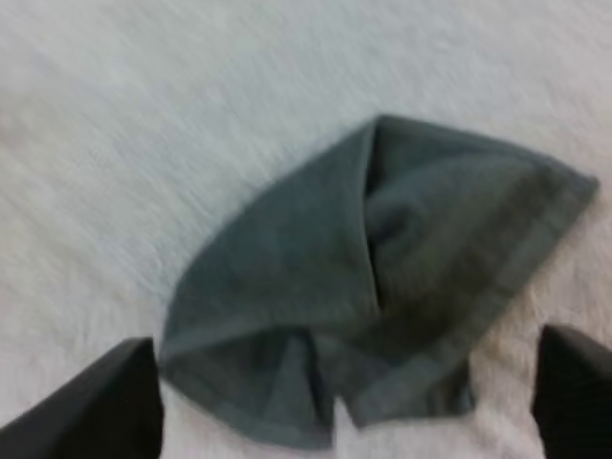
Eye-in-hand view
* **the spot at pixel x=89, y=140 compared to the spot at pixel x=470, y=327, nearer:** spot at pixel x=470, y=327
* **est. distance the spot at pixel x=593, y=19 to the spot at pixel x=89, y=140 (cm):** 32.9
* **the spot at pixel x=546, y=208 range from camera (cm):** 33.7
